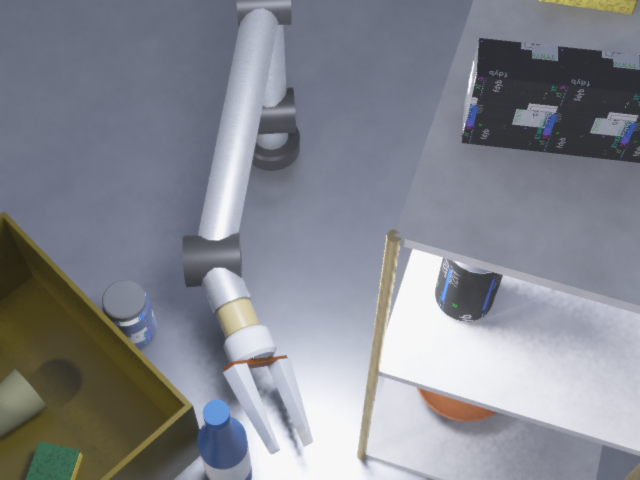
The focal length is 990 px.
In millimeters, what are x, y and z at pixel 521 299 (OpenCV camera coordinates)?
(226, 67, 1110)

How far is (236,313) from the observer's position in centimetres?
126.6

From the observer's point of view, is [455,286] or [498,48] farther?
[455,286]

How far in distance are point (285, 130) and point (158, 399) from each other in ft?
1.45

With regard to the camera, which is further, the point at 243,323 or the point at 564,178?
the point at 243,323

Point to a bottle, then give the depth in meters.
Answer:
(223, 444), 1.153 meters

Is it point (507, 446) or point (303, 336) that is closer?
point (507, 446)

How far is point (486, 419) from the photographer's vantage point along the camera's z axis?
1338 mm

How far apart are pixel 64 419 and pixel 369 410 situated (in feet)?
1.47

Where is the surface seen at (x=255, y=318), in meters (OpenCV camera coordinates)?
(-0.083, 0.101, 1.276)

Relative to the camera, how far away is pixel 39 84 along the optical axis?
5.357 feet

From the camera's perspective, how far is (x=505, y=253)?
812mm

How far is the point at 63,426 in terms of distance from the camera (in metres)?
1.34

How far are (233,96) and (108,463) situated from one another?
0.52m

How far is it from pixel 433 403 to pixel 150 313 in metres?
0.40

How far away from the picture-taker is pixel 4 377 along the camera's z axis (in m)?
1.37

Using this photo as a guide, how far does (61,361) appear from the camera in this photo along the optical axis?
1.38m

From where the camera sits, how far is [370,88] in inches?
64.42
